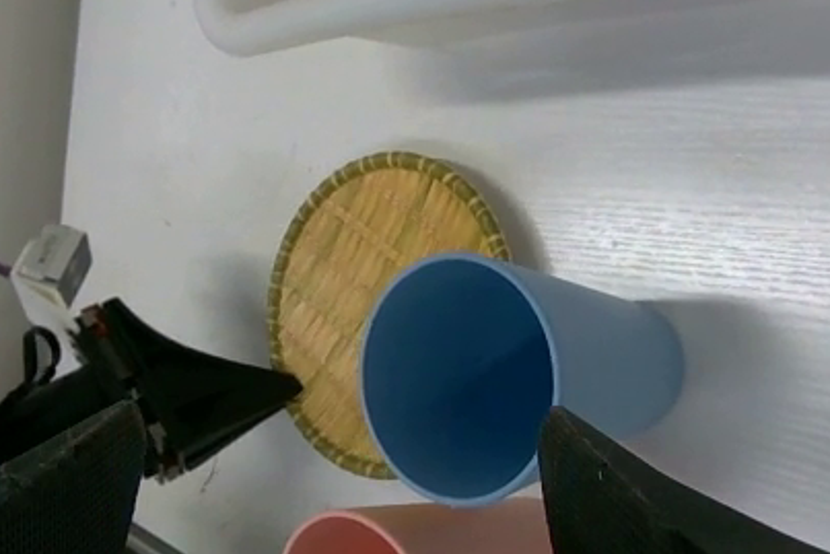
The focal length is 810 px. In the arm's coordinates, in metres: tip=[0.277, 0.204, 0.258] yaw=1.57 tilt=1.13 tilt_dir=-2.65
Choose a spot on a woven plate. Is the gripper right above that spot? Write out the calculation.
Woven plate: at (396, 209)
Going straight down, the gripper lands at: (790, 390)
Error right in the picture ≈ -0.197 m
Error up in the picture ≈ 0.096 m
Picture right, in the arm's axes = (cos(yaw), sin(yaw)) = (cos(1.57), sin(1.57)) = (0.001, 1.000)
Picture up, in the arm's axes = (-sin(yaw), cos(yaw)) = (-1.000, 0.001)
Move = error right * picture right + error up * picture up = -0.197 * (0.001, 1.000) + 0.096 * (-1.000, 0.001) = (-0.096, -0.197) m
Goal = tip + move = (0.277, 0.204) + (-0.096, -0.197) = (0.181, 0.007) m
Length of the move = sqrt((-0.096)^2 + (-0.197)^2) = 0.219 m
Lined up (within 0.02 m)? 0.219 >= 0.02, so no
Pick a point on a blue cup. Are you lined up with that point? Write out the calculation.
Blue cup: at (478, 344)
Going straight down, the gripper lands at: (790, 390)
Error right in the picture ≈ -0.093 m
Error up in the picture ≈ 0.018 m
Picture right, in the arm's axes = (cos(yaw), sin(yaw)) = (cos(1.57), sin(1.57)) = (0.001, 1.000)
Picture up, in the arm's axes = (-sin(yaw), cos(yaw)) = (-1.000, 0.001)
Move = error right * picture right + error up * picture up = -0.093 * (0.001, 1.000) + 0.018 * (-1.000, 0.001) = (-0.018, -0.093) m
Goal = tip + move = (0.277, 0.204) + (-0.018, -0.093) = (0.259, 0.111) m
Length of the move = sqrt((-0.018)^2 + (-0.093)^2) = 0.095 m
Lined up (within 0.02 m)? 0.095 >= 0.02, so no
